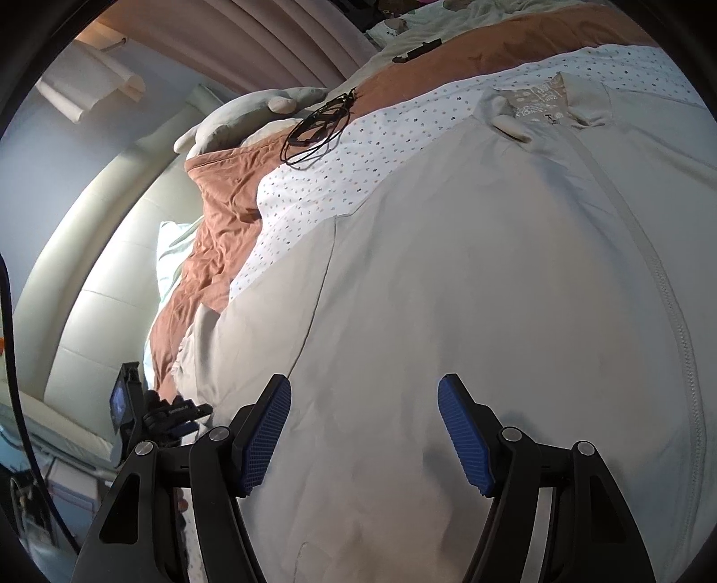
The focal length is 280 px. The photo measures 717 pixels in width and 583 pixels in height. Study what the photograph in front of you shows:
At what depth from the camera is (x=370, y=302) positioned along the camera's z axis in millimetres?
246

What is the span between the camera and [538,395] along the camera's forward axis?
0.399 ft

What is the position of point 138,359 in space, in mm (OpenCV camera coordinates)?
(-754, 172, 693)

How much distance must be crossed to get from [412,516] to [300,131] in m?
0.732

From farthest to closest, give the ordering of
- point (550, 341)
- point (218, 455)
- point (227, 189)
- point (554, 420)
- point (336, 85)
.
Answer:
point (336, 85) > point (227, 189) > point (550, 341) > point (554, 420) > point (218, 455)

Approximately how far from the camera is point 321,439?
199 millimetres

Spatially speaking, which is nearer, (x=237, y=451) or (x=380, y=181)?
(x=237, y=451)

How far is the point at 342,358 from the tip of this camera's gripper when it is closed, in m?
0.105

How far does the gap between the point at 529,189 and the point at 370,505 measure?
26.8cm

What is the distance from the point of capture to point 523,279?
0.161 m

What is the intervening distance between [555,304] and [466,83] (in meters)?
0.436

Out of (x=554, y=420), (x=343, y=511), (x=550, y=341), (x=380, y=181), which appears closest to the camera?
(x=554, y=420)

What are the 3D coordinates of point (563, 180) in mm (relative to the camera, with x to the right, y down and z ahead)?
(166, -105, 164)

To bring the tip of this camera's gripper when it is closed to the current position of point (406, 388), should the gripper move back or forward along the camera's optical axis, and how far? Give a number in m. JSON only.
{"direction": "forward", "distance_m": 0.050}

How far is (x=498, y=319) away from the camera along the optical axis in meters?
0.161

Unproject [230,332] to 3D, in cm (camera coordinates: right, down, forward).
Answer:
(-22.7, 4.0, 43.4)

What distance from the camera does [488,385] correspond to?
0.474 ft

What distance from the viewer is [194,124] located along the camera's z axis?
1.024 meters

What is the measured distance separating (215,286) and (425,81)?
624mm

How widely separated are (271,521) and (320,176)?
21.14 inches

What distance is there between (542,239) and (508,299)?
2.13 inches

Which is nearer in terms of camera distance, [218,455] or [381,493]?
[218,455]

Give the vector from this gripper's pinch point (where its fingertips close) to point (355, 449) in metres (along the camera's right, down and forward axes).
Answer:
(-0.006, 0.063, 0.048)

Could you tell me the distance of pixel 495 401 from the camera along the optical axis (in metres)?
0.137

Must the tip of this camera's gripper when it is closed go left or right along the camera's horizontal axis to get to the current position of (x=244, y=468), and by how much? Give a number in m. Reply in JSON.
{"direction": "left", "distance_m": 0.034}

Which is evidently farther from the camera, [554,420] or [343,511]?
[343,511]

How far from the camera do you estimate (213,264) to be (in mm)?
702
